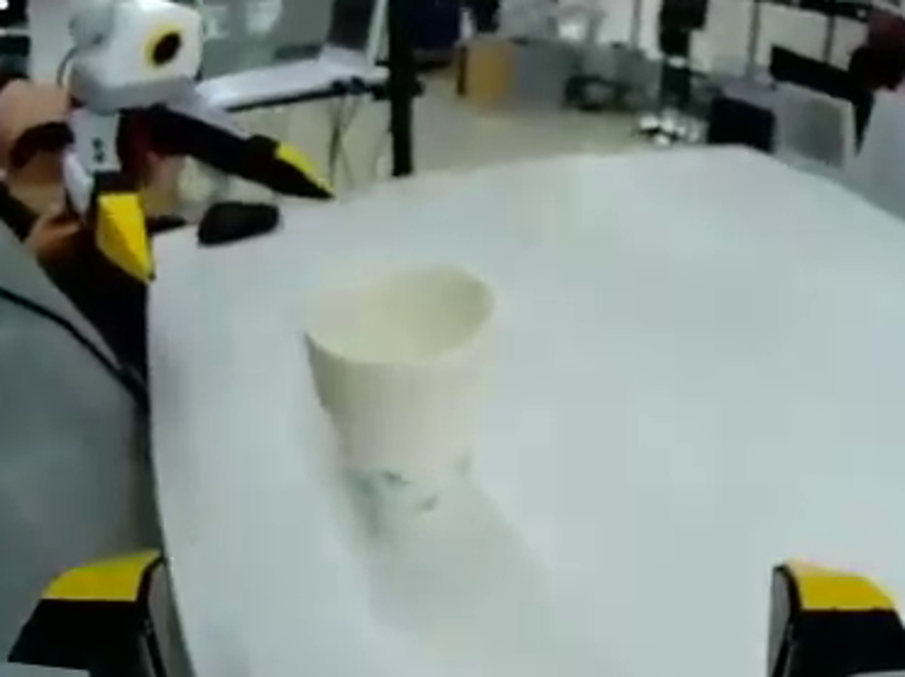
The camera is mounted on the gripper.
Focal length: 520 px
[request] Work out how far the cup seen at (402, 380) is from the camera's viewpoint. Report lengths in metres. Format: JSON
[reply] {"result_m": 0.166}
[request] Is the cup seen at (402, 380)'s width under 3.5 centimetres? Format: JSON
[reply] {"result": false}
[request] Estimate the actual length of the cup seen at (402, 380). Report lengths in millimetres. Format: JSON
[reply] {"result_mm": 90}
